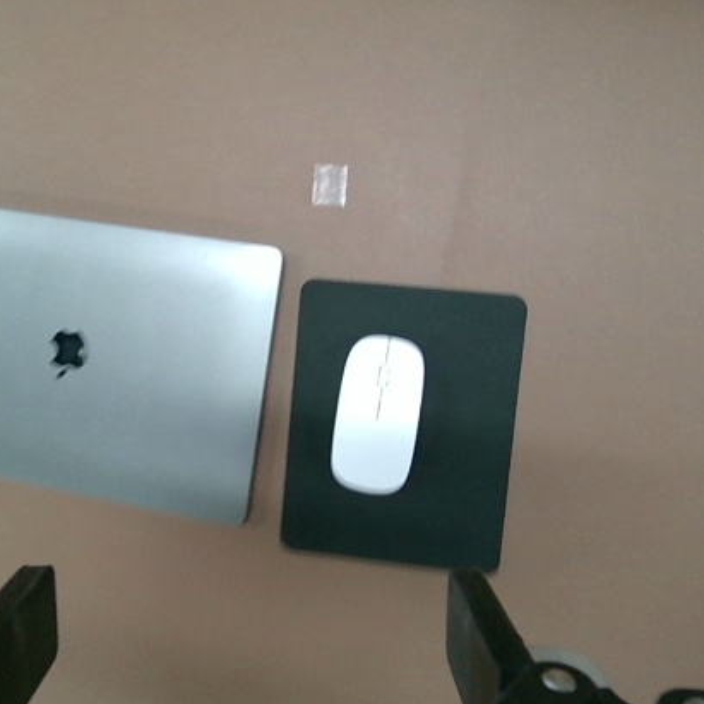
Suppose a toy car drives from the laptop straight to the photo's left side. Does it have to cross the middle of the photo?
No

Is the laptop's pixel column index in the image higher than the mouse's?
No

If your backpack had only a little room left, which would be harder to squeeze in: the mouse or the laptop?
The laptop

Would a sticker reading 'bigger of the pair' be misplaced if it went on the laptop rather than the mouse?
No

